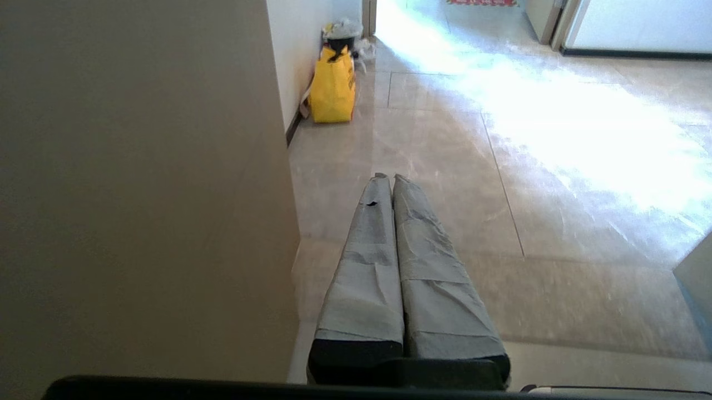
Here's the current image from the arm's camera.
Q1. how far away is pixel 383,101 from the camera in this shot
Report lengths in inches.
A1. 65.0 inches

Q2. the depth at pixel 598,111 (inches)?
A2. 62.8 inches

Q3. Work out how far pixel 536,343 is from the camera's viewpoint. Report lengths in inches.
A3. 31.0 inches

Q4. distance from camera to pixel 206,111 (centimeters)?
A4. 34.4 centimeters

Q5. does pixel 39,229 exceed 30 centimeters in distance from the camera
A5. nope

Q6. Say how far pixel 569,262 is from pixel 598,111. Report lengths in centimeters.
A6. 100.3 centimeters

